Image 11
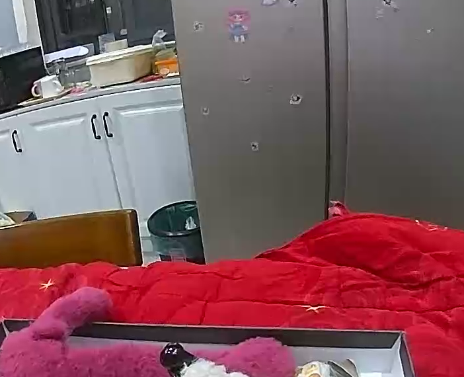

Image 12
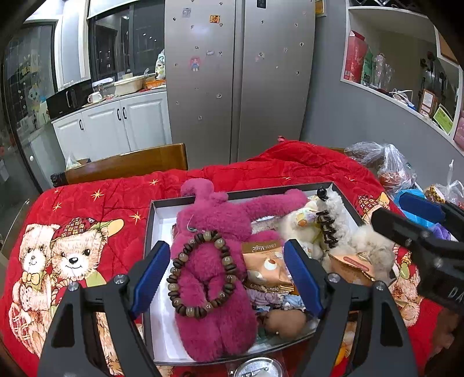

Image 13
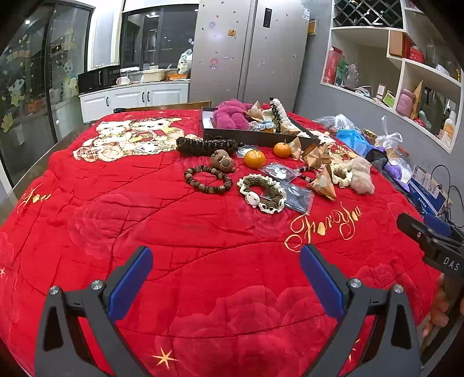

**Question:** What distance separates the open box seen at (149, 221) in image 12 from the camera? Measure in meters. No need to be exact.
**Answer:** About 0.22 meters from the camera.

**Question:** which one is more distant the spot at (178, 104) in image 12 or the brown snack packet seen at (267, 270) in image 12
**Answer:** The spot at (178, 104) in image 12 is the farther one.

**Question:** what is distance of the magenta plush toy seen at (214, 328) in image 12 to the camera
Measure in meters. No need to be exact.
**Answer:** About 0.12 meters.

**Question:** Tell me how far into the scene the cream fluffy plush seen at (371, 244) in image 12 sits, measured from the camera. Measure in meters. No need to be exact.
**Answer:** Around 0.13 meters.

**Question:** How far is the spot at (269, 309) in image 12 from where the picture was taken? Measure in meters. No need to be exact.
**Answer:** It's 0.15 meters away.

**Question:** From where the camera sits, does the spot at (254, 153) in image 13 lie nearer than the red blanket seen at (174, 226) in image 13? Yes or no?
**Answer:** no

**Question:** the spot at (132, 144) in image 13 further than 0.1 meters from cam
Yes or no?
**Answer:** yes

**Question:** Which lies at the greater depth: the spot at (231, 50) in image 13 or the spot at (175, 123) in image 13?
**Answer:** The farther one is the spot at (231, 50) in image 13.

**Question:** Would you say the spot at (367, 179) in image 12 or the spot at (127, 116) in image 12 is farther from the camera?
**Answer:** Looks like the spot at (127, 116) in image 12.

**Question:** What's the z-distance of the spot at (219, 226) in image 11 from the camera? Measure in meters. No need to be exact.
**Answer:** I'd say 1.25 meters.

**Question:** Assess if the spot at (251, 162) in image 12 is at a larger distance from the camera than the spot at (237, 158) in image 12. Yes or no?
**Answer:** no

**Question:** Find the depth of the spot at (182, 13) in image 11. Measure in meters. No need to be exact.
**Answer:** It's roughly 0.99 meters from the lens.

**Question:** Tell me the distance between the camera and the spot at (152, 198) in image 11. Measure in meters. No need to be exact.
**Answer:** Close to 1.72 meters.

